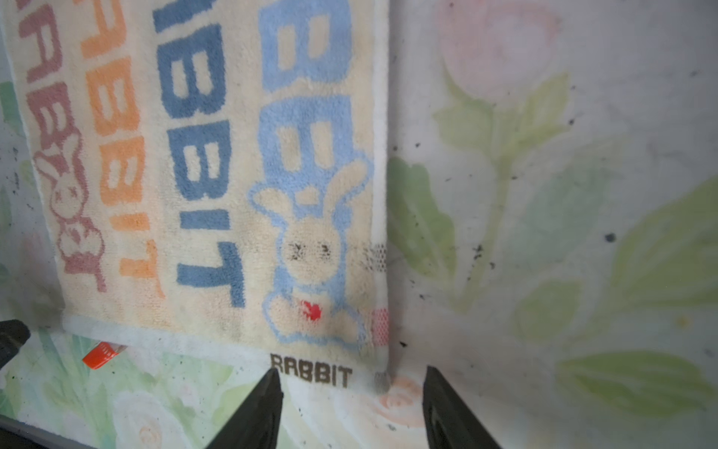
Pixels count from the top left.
The camera is staying still. Which way should the orange tag at 103,353 move so it's centred from side to side in the photo?
A) left B) right
B
The lettered towel at 205,113 left or right of gripper?
A) right B) left
B
Does the lettered towel at 205,113 have to move farther from or closer to the camera to get to the orange tag at 103,353?
A) farther B) closer
A
To get to the orange tag at 103,353, does the lettered towel at 205,113 need to travel up or down in the frame?
A) up B) down
B
